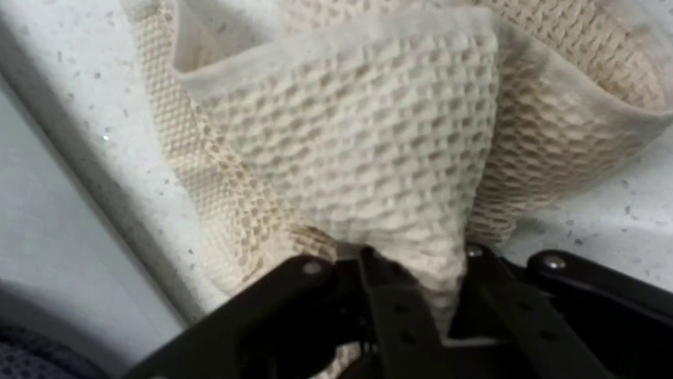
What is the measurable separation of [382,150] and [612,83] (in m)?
0.084

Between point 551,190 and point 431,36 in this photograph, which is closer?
point 431,36

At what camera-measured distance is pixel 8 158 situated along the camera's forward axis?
0.186 m

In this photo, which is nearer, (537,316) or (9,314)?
(537,316)

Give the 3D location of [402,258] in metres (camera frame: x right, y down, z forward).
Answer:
(0.017, 0.017, 0.126)

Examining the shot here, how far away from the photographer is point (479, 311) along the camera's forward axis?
0.108 meters

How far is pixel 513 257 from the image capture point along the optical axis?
7.71 inches

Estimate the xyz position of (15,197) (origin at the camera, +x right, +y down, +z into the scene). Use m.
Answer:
(-0.130, 0.003, 0.193)

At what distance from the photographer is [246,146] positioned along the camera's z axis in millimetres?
126

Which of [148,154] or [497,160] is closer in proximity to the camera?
[497,160]

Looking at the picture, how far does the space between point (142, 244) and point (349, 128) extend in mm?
121

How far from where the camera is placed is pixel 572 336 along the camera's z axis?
9.0 cm

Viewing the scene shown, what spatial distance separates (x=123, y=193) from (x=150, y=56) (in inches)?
2.32

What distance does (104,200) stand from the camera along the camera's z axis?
19.3 centimetres

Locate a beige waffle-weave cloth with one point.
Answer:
(359, 131)

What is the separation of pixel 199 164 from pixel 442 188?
0.089 metres

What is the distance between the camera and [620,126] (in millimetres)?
134

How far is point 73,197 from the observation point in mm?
174
